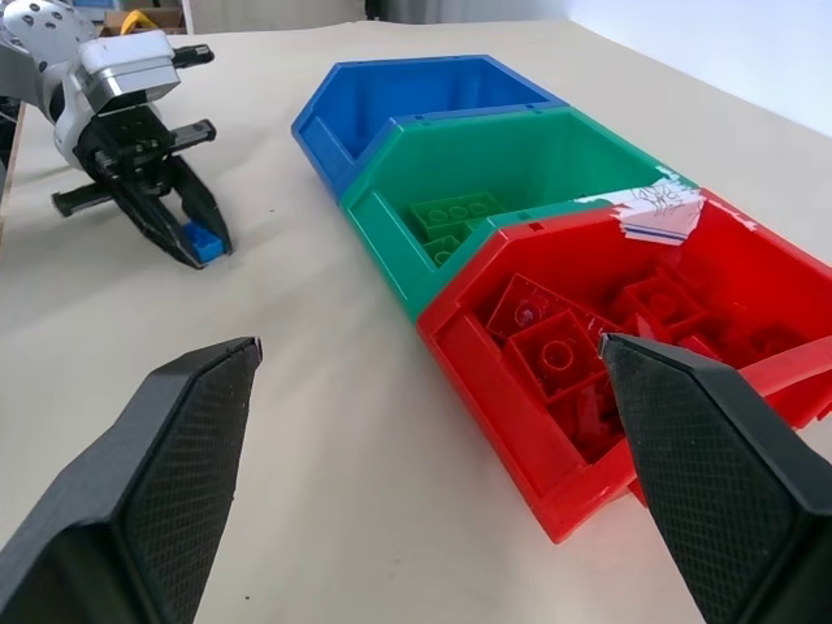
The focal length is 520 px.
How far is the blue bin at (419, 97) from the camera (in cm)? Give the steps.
Physical span ≈ 17.7 cm
Opposite edges: (301, 147), (500, 63)
Span in the image = √((500 − 301)² + (147 − 63)²) = 216 px
Distance = focal length × physical span / span in the image = 520 × 17.7 / 216 = 42.6 cm
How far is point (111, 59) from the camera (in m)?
0.266
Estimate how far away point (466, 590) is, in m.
0.195
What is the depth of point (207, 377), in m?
0.077
